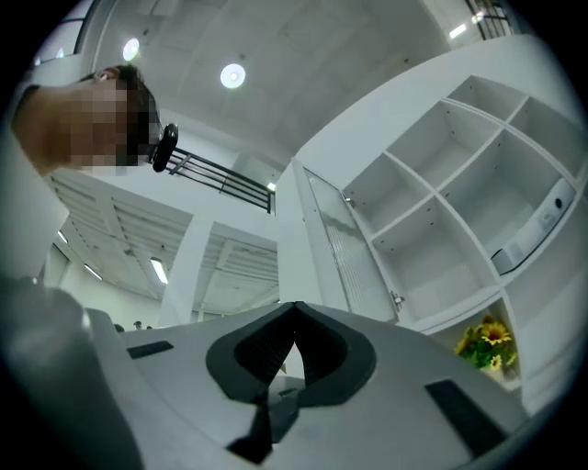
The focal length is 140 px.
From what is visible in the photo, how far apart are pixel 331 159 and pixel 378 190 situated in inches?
32.90

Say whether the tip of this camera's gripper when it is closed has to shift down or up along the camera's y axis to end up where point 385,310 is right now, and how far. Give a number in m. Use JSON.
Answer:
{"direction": "down", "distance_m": 0.130}

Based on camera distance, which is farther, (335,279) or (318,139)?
(318,139)

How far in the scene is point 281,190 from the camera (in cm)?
216.9

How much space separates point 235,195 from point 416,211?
6.854 ft

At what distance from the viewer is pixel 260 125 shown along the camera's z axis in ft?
11.292

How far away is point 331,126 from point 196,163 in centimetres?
210.5

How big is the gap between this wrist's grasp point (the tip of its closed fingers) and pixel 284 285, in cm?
126.8

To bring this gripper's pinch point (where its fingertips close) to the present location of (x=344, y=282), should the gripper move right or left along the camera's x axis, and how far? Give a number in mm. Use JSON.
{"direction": "right", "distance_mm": 102}

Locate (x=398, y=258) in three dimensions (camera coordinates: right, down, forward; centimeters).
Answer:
(48.1, 10.9, 55.0)

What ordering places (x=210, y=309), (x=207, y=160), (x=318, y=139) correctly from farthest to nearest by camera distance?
(x=210, y=309), (x=207, y=160), (x=318, y=139)

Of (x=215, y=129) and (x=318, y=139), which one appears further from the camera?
(x=215, y=129)

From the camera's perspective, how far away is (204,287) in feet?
9.798

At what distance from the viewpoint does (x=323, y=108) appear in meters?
3.304

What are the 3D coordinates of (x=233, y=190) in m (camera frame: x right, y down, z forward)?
(-0.952, -0.701, 2.035)

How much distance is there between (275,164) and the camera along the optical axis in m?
3.446

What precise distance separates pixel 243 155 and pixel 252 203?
2043 mm

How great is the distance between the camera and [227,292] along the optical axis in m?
3.552

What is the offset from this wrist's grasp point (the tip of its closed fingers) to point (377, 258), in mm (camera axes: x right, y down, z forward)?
(279, 24, 307)

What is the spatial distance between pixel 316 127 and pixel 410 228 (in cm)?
478.3

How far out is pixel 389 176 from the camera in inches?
23.66

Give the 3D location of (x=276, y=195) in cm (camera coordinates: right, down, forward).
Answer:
(-30.7, -65.9, 229.0)

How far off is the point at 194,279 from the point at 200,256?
0.690 ft

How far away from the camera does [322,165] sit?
1.392m

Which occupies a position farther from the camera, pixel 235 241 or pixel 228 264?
pixel 228 264

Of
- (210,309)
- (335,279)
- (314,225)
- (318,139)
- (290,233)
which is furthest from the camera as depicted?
(210,309)

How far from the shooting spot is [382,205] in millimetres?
696
